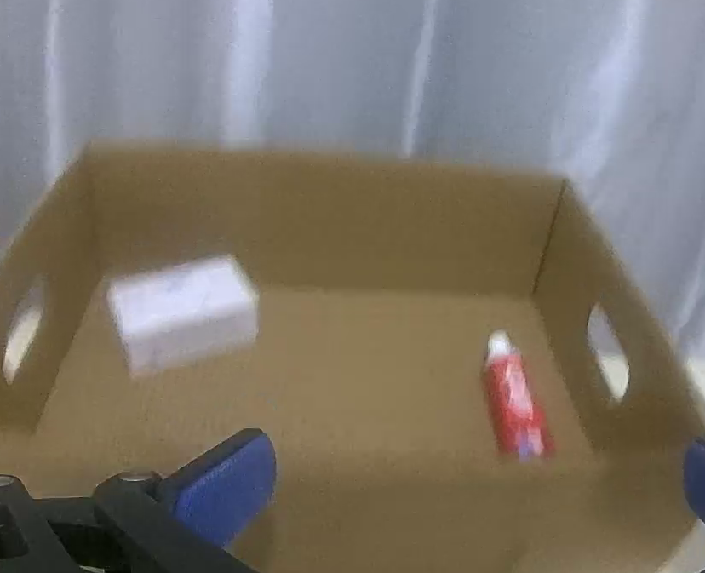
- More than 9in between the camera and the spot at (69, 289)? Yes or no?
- Yes.
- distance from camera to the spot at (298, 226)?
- 19.3in.
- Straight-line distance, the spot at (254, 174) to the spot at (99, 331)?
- 6.4in.
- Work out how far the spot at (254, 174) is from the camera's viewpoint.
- 18.4in.
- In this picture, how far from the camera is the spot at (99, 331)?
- 17.9in.
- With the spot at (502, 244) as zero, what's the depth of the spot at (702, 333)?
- 8.7in.
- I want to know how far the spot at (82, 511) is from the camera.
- 3.6in.
